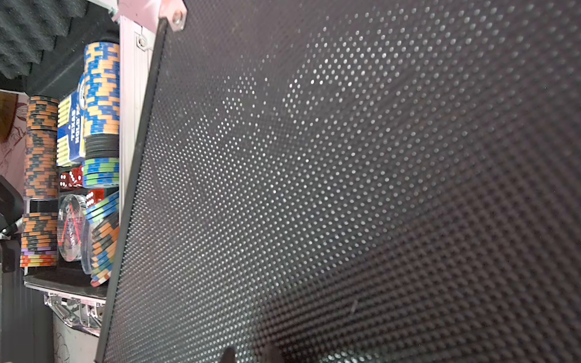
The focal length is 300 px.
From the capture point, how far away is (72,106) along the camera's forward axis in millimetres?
273

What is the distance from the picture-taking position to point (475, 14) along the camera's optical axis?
76 mm

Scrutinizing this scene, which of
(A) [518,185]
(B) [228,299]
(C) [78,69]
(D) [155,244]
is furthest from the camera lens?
(C) [78,69]

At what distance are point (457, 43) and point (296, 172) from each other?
5.0 cm

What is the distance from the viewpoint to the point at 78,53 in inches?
9.58

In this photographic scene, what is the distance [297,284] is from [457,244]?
44 millimetres

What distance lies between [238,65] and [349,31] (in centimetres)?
4.1

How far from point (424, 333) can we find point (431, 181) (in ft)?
0.113

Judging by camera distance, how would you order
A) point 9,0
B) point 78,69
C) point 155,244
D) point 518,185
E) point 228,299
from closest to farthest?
point 518,185
point 228,299
point 155,244
point 9,0
point 78,69

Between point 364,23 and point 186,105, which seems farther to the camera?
point 186,105

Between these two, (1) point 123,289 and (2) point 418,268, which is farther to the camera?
(1) point 123,289

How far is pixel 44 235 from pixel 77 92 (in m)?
0.141

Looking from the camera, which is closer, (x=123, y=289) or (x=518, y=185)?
(x=518, y=185)

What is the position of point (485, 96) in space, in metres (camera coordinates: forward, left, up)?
(0.074, -0.043, 0.018)

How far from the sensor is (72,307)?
0.274 metres

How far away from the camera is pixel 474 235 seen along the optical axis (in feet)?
0.239

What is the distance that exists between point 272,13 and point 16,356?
0.401 meters

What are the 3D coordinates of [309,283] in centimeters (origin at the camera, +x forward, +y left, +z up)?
(9.1, -0.5, -2.9)

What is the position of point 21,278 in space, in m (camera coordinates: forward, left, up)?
(0.292, 0.303, -0.102)

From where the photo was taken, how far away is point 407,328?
0.253ft

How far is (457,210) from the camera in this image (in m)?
0.075

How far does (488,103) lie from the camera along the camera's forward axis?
2.90 inches

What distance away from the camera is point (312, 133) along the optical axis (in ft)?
0.309
